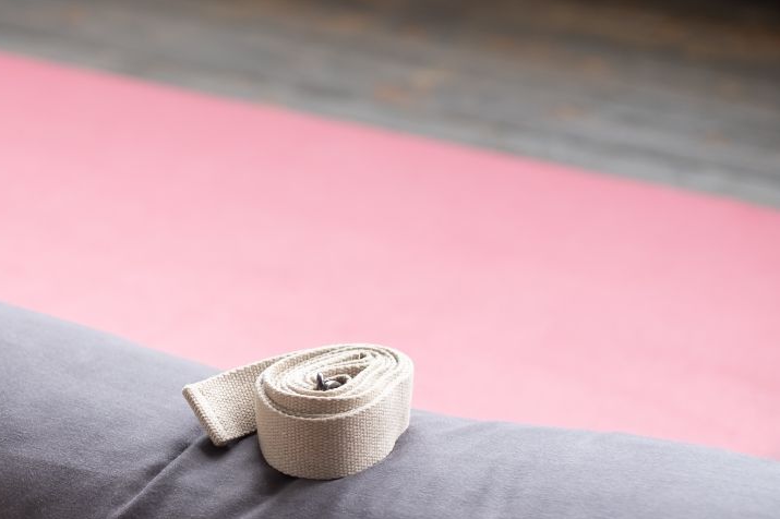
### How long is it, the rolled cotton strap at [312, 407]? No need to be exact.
About 0.1 m.

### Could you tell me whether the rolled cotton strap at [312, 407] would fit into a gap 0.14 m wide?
Yep.

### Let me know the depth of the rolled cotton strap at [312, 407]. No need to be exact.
About 1.3 m.

